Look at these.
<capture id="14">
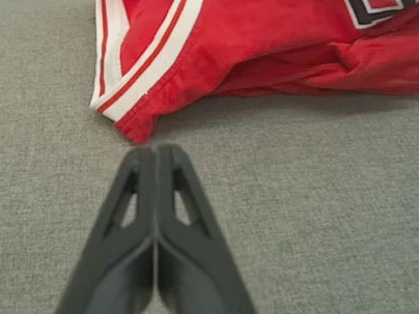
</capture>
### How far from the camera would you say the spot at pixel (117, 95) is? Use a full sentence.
The distance between the lens and the spot at pixel (117, 95) is 10.3 in.

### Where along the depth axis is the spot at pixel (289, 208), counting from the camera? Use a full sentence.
The picture puts the spot at pixel (289, 208) at a depth of 9.6 in.

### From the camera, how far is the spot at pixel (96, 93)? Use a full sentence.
The camera sees the spot at pixel (96, 93) at a depth of 11.0 in.

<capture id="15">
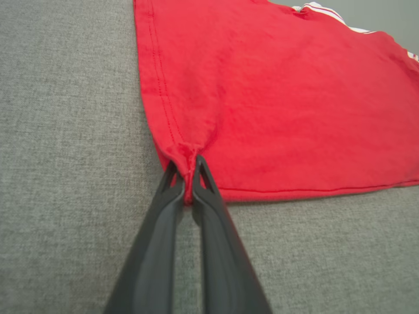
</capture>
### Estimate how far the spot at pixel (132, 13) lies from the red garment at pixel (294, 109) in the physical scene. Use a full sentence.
From the red garment at pixel (294, 109) to the spot at pixel (132, 13) it is 6.6 in.

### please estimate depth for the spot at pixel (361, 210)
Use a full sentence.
The spot at pixel (361, 210) lies at roughly 5.9 in from the camera.

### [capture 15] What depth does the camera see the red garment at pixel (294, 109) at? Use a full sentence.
From the lens, the red garment at pixel (294, 109) is about 7.1 in away.

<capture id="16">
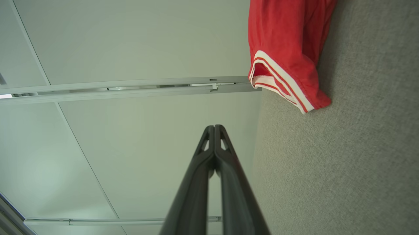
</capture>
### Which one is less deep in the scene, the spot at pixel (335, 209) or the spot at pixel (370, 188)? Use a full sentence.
In the depth comparison of the spot at pixel (335, 209) and the spot at pixel (370, 188), the closer one is the spot at pixel (370, 188).

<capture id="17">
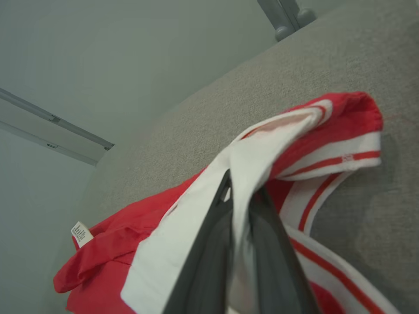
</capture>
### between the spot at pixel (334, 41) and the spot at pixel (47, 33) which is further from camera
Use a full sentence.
Given the spot at pixel (334, 41) and the spot at pixel (47, 33), the farther one from the lens is the spot at pixel (47, 33).

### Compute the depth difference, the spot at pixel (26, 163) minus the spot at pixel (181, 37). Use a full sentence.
The difference in camera distance, the spot at pixel (26, 163) minus the spot at pixel (181, 37), is 9.6 in.

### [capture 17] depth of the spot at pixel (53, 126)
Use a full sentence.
The camera sees the spot at pixel (53, 126) at a depth of 32.1 in.

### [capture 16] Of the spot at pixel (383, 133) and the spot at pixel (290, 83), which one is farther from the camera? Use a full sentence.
Between the spot at pixel (290, 83) and the spot at pixel (383, 133), the greater distance from the camera belongs to the spot at pixel (290, 83).

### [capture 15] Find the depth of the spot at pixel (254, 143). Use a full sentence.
The spot at pixel (254, 143) is at a depth of 5.8 in.

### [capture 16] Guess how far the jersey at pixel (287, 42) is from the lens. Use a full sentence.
Seen from the camera, the jersey at pixel (287, 42) lies at a depth of 6.3 in.

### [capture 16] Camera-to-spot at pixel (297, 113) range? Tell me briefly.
The spot at pixel (297, 113) sits 8.7 in from the camera.

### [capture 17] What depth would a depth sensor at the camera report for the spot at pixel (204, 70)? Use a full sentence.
The camera is separated from the spot at pixel (204, 70) by 24.9 in.

